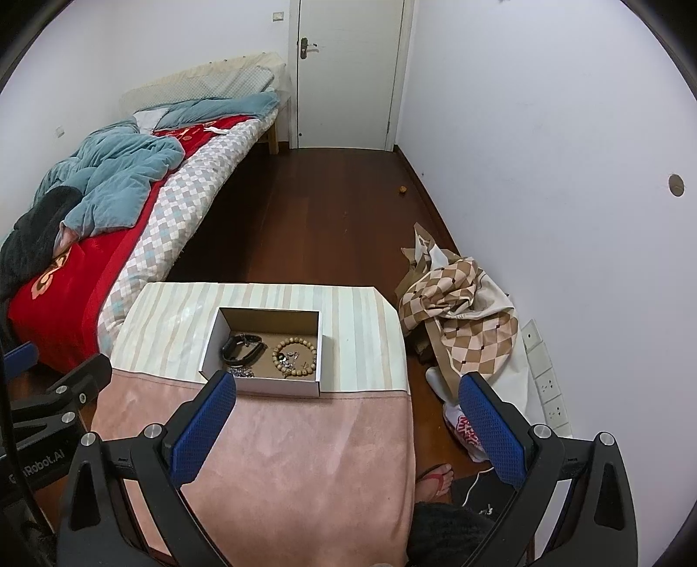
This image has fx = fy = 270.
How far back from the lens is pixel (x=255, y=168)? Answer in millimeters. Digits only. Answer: 1793
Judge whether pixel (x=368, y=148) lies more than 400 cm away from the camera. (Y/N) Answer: N
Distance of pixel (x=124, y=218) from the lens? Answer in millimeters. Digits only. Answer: 546
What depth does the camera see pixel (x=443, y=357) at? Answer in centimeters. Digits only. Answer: 69.7
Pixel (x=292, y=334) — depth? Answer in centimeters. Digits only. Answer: 45.9
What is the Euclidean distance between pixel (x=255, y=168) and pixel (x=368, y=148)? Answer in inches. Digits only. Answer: 39.5
